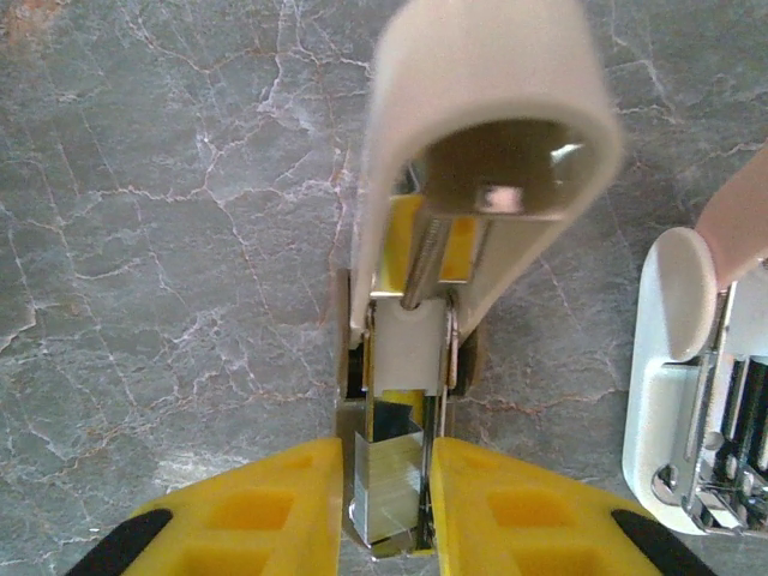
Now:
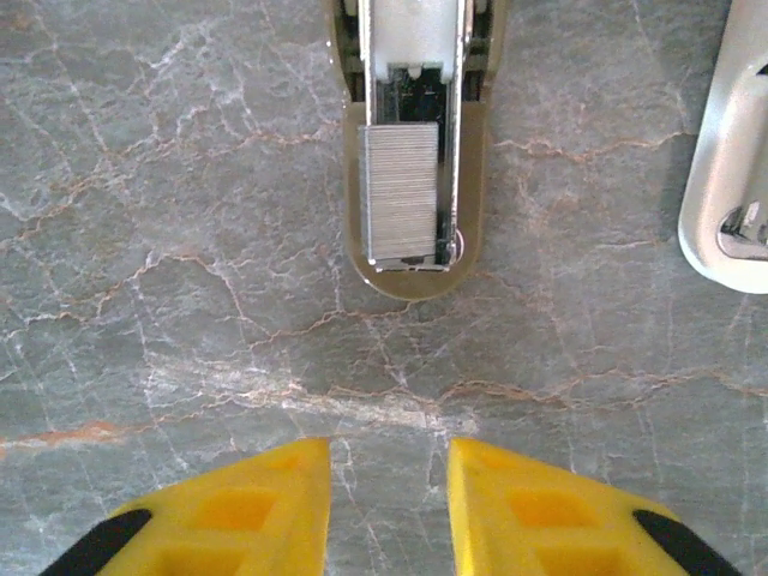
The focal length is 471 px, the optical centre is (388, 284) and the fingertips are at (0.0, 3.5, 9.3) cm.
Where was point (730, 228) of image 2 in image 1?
[663, 478]
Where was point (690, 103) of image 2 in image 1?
[618, 367]
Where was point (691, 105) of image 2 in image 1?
[619, 368]
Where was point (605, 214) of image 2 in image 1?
[558, 455]
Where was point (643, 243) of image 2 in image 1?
[594, 478]
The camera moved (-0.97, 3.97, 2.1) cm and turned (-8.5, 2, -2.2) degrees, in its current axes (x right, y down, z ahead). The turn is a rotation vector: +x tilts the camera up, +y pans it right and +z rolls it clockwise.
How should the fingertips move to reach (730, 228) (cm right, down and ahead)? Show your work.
Match in image 1: (663, 478)
Lens distortion: small
With the camera's turn undone = (663, 478) rotated by (8.5, -2, 2.2) degrees = (623, 407)
Shift in y = 407 - 228 = 179 px
Pixels from centre = 407 - 284 = 123 px
Depth = (focal length * move down - pixels from centre * move ahead) / shift = (471 * 3.97 - 123 * 2.1) / 179 = (1869.87 - 258.3) / 179 = 1611.57 / 179 = 9.0 cm
Right of the camera = (x - centre x) * depth / focal length = (730 - 388) * 9.0 / 471 = 6.5 cm
Down from the camera = (y - centre y) * depth / focal length = (228 - 284) * 9.0 / 471 = -1.1 cm
From the fingertips = (right, down, depth) - fingertips = (6.5, -1.1, 9.0) - (0.0, 3.5, 9.3) = (6.5, -4.6, -0.3) cm
Between the fingers? no
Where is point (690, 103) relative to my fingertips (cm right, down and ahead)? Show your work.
Match in image 1: (618, 367)
Lens distortion: small
With the camera's turn undone = (618, 367) rotated by (8.5, -2, 2.2) degrees = (593, 304)
Shift in y = 304 - 103 = 201 px
Pixels from centre = 304 - 284 = 20 px
Depth = (focal length * move down - pixels from centre * move ahead) / shift = (471 * 3.97 - 20 * 2.1) / 201 = (1869.87 - 42) / 201 = 1827.87 / 201 = 9.1 cm
Right of the camera = (x - centre x) * depth / focal length = (690 - 388) * 9.1 / 471 = 5.8 cm
Down from the camera = (y - centre y) * depth / focal length = (103 - 284) * 9.1 / 471 = -3.5 cm
From the fingertips = (right, down, depth) - fingertips = (5.8, -3.5, 9.1) - (0.0, 3.5, 9.3) = (5.8, -7.0, -0.2) cm
Between the fingers? no
